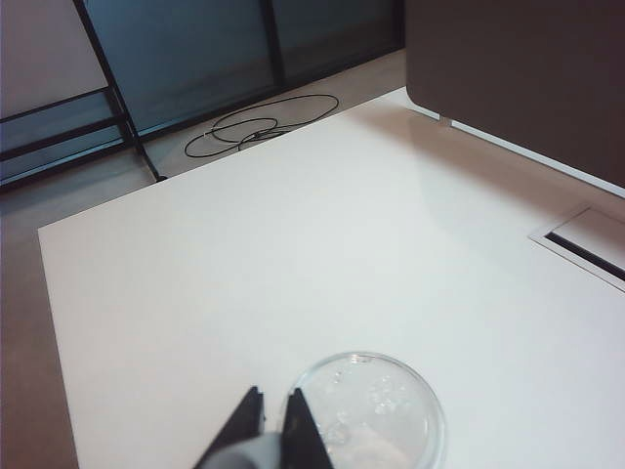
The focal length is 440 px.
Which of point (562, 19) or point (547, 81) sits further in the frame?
point (547, 81)

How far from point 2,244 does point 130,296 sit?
76.86 inches

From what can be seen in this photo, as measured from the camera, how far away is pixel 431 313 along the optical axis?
490 millimetres

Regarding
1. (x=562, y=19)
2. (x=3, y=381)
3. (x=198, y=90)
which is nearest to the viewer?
(x=562, y=19)

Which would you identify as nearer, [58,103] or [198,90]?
[58,103]

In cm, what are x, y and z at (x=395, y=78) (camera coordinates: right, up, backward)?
(53.4, 105.8, -305.1)

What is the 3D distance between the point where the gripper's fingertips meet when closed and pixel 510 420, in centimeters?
36.3

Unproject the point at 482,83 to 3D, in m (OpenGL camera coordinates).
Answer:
(0.258, 0.234, -0.699)

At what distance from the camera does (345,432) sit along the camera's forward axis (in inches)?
9.91

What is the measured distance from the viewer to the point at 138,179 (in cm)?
240.2

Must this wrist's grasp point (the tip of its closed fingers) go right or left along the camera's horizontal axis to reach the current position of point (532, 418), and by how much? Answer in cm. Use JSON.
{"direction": "right", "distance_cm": 19.4}

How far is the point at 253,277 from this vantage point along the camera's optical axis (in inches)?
22.63

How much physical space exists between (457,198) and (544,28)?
9.49 inches

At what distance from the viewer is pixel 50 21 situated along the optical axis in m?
1.90

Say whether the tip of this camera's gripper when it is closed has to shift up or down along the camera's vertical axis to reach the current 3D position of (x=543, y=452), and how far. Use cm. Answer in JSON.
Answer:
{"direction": "down", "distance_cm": 14.2}

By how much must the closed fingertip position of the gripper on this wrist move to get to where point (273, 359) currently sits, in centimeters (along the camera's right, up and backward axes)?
(-3.8, -9.6, -37.4)

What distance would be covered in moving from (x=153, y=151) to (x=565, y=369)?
2.62 meters

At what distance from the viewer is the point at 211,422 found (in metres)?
0.42

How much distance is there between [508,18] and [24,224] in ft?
7.70

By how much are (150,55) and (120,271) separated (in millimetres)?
2350

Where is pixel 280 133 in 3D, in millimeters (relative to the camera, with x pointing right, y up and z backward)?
(-222, 593, -2641)

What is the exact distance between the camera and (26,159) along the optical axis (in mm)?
2484

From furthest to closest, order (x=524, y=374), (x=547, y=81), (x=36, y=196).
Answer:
(x=36, y=196) > (x=547, y=81) > (x=524, y=374)

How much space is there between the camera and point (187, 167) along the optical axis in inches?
96.12

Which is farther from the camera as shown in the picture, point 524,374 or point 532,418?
point 524,374

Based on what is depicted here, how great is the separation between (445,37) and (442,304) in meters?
0.46

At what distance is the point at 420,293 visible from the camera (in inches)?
20.22
